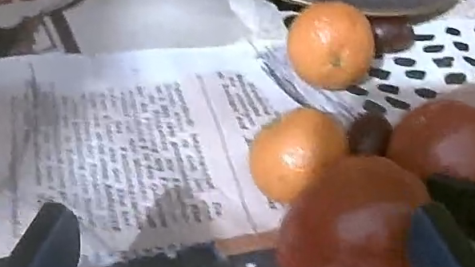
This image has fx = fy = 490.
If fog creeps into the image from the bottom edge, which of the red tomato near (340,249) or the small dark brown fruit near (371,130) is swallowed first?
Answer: the red tomato
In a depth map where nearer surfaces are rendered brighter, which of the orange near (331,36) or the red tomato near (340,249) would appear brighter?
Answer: the red tomato
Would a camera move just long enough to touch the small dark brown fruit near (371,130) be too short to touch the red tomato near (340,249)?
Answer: no
